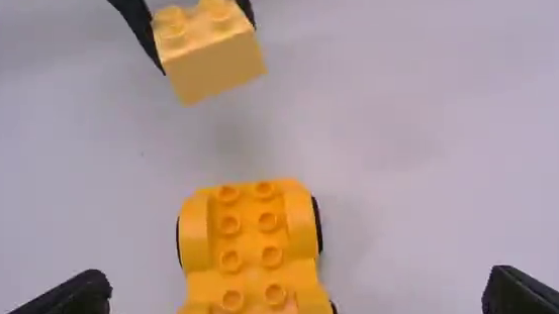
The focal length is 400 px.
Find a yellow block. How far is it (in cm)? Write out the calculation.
Position in the image: (206, 41)
Opposite edges: (162, 62), (252, 26)
Size in pixels = √((252 - 162)² + (62 - 26)²) = 97 px
Actual size ≈ 3.1 cm
Distance from the camera = focal length × actual size / size in pixels = 400 × 3.1 / 97 = 12.8 cm
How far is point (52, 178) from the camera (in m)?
0.216
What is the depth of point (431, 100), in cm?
25.3
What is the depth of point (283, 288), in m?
0.151
